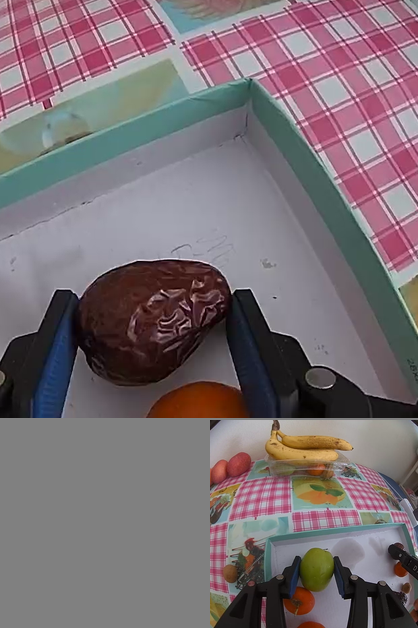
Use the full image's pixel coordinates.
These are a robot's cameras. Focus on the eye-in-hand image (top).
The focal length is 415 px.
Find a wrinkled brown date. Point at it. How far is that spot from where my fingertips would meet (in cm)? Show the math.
Where the fingertips would meet: at (152, 309), depth ≈ 12.9 cm
Wrinkled brown date: at (155, 322), depth ≈ 10.1 cm
Forward = object depth - fingertip depth = 10.1 - 12.9 = -2.8 cm
Right of the fingertips ≈ 0.0 cm
Down from the fingertips ≈ -0.4 cm
Total distance = sqrt(forward^2 + right^2 + down^2) = sqrt((-2.8)^2 + 0.0^2 + (-0.4)^2) = 2.8 cm
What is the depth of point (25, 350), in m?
0.09
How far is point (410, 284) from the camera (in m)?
0.12
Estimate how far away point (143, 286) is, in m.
0.11
